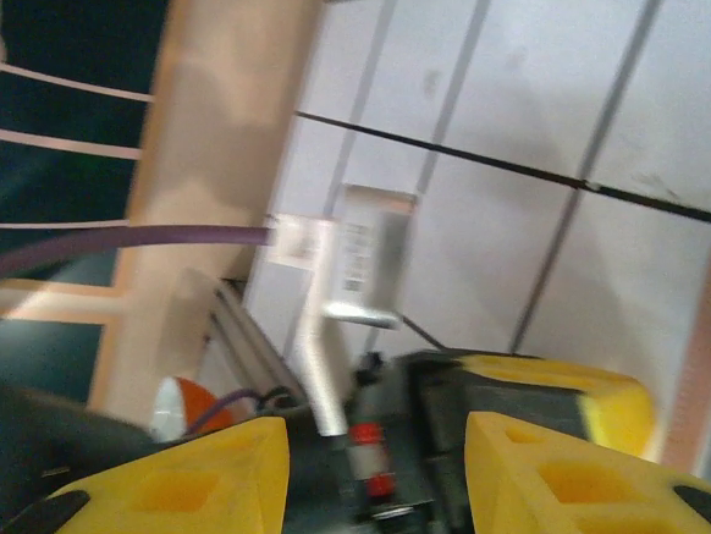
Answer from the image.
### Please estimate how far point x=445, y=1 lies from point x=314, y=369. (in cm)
24.8

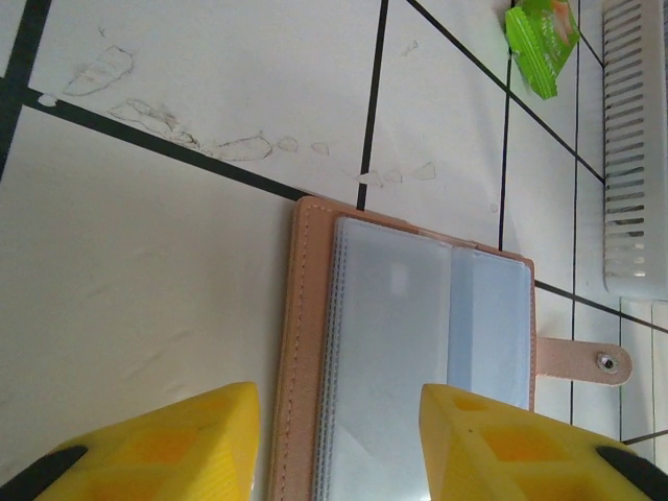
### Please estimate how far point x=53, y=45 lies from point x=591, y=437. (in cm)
12.9

